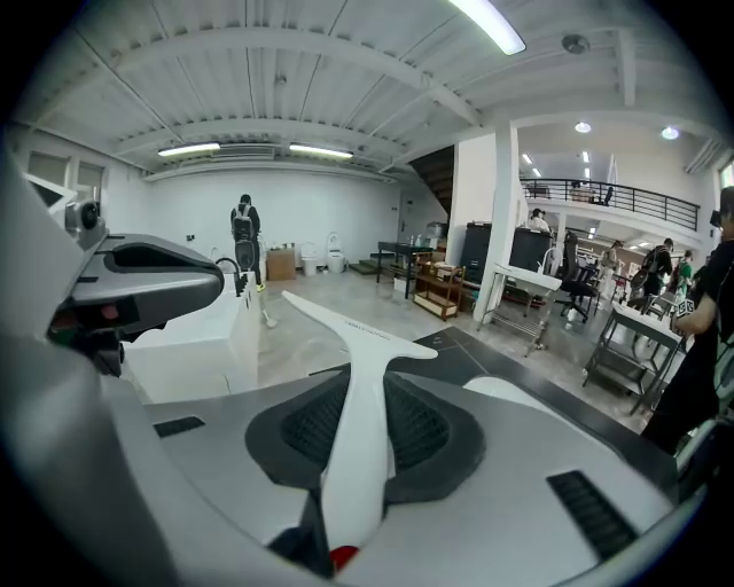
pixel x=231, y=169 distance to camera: 2.78 m.
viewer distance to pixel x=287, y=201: 3.63 m.
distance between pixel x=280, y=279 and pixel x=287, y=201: 1.87 m.
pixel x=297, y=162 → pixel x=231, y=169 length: 1.55 m.
